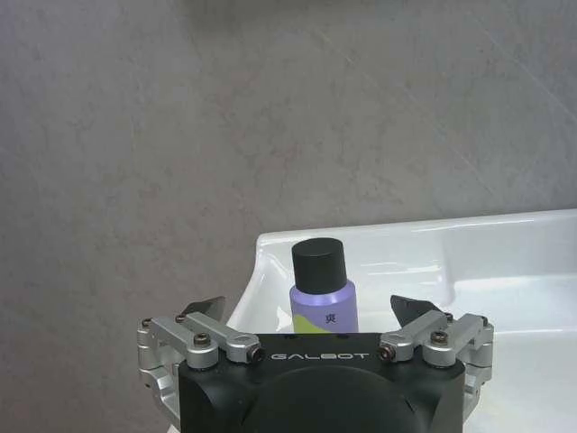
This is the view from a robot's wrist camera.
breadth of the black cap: 32 millimetres
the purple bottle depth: 216 millimetres
